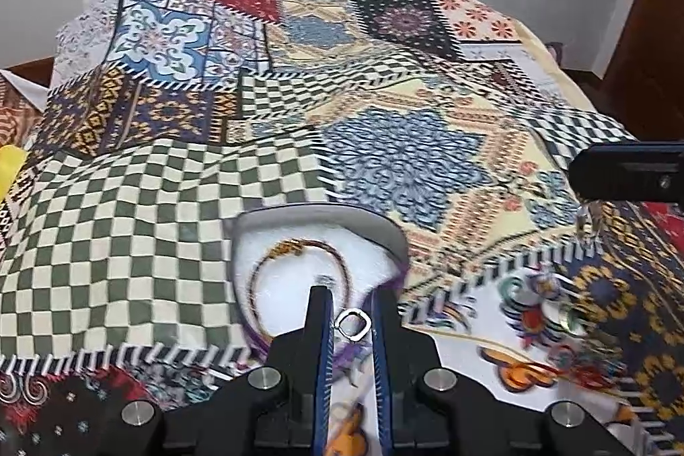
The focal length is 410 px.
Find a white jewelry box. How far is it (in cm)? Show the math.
Position in the image: (280, 233)
Opposite edges: (233, 285), (401, 231)
Size in the image = sqrt((401 - 233)**2 + (285 - 231)**2) = 176 px
True size ~ 9.6 cm
Distance from the camera = focal length * true size / size in the image = 410 * 9.6 / 176 = 22.4 cm
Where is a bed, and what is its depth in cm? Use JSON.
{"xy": [422, 139], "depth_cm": 32.0}
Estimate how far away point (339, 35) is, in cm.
63.2
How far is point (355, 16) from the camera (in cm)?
68.3
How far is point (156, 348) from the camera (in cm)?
19.0
